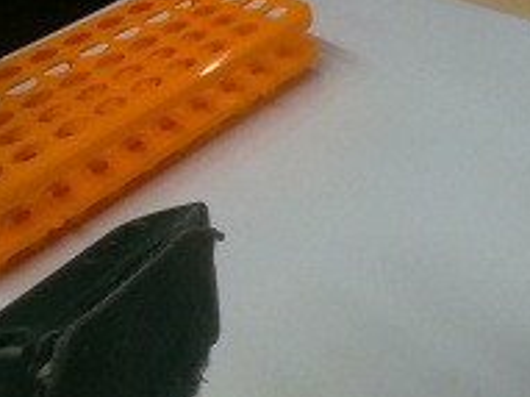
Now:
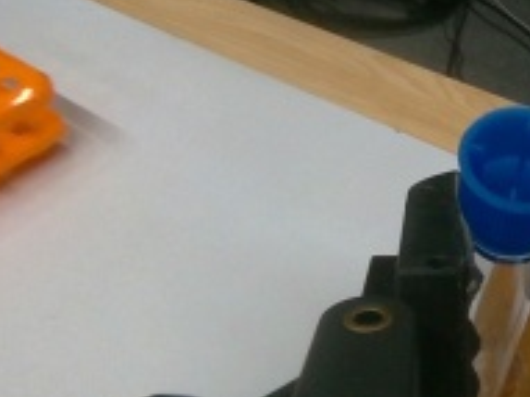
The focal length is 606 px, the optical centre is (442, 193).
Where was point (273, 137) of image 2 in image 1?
[494, 56]
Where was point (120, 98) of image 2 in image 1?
[354, 31]
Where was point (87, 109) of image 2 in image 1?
[328, 41]
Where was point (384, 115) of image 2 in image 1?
out of view
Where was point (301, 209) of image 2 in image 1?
[529, 113]
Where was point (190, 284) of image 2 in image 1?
[438, 174]
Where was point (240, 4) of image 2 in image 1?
out of view
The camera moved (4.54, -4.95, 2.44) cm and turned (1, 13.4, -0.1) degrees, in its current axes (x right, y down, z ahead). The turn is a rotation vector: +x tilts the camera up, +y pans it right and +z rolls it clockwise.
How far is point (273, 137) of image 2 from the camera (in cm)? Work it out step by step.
Same point in image 1: (494, 56)
Lens distortion: small
With the camera's turn undone = (494, 56) rotated by (-1, -13.4, 0.1) degrees = (352, 66)
Parallax in x = 352 - 273 = 79 px
Pixels from centre = 352 - 442 = -90 px
Depth = (focal length × move right - pixels from centre × move ahead) / parallax = (606 × 4.54 - (-90) × 2.44) / 79 = (2751.24 - (-219.6)) / 79 = 2970.84 / 79 = 37.6 cm
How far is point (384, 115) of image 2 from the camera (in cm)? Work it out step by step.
Same point in image 1: out of view, so can't triangulate
Depth ≈ 43.0 cm
